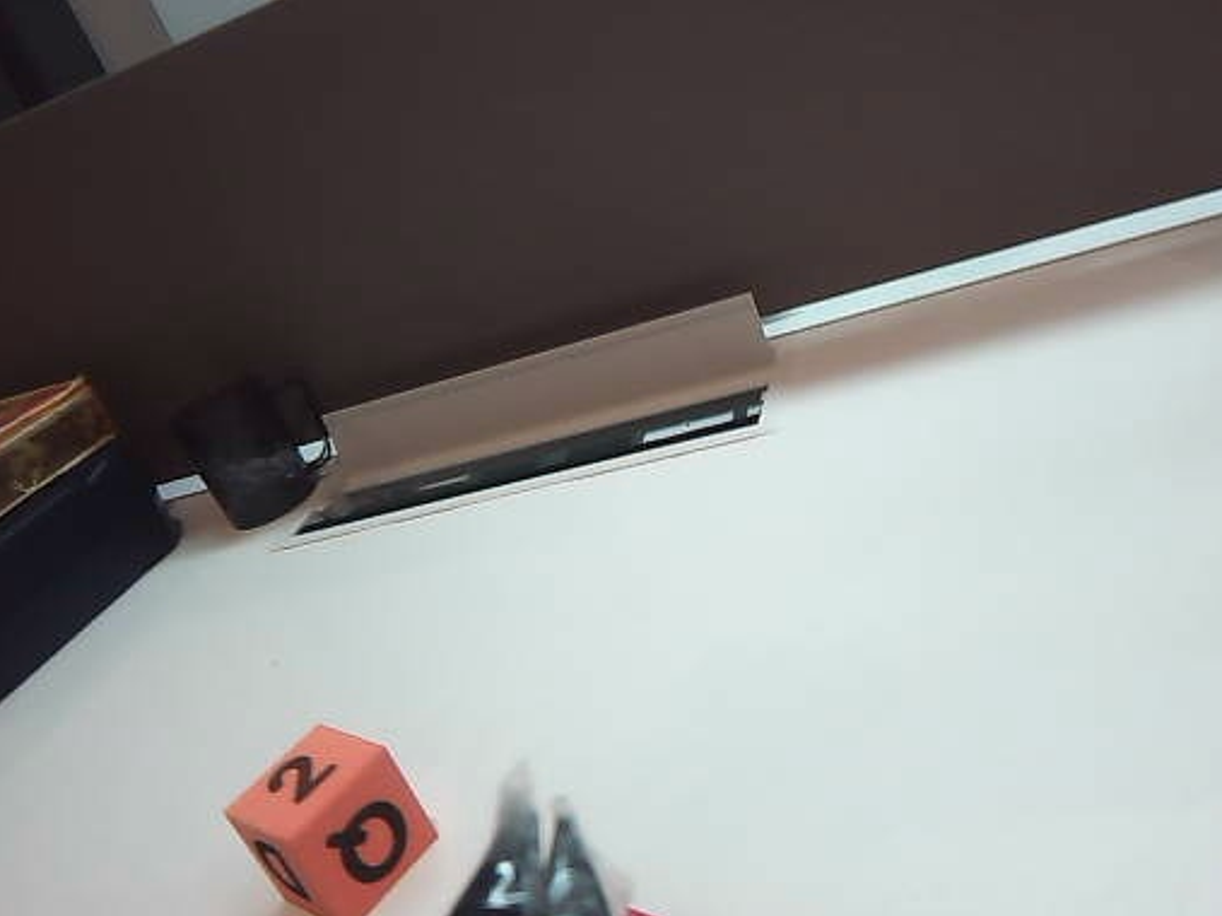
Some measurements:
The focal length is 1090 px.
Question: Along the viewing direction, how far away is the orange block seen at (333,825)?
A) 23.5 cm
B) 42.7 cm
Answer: B

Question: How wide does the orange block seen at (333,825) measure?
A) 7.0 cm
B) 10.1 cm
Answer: A

